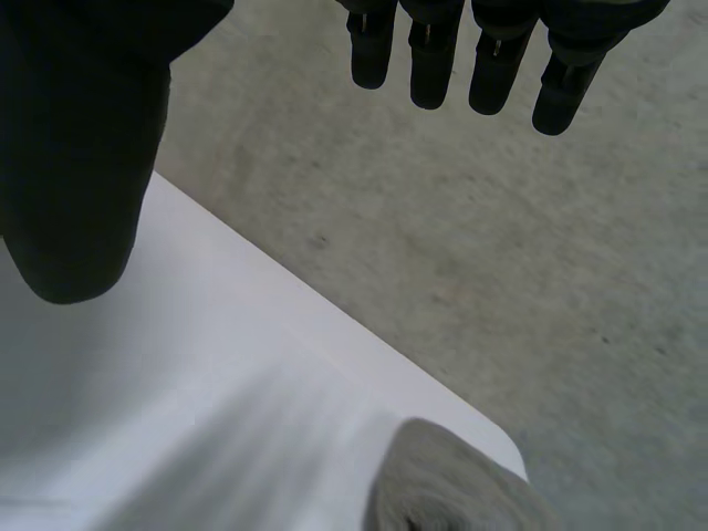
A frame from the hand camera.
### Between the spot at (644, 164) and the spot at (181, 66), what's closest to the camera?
spot at (644, 164)

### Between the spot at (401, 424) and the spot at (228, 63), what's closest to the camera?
spot at (401, 424)

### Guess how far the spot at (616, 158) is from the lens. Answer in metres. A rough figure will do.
0.59

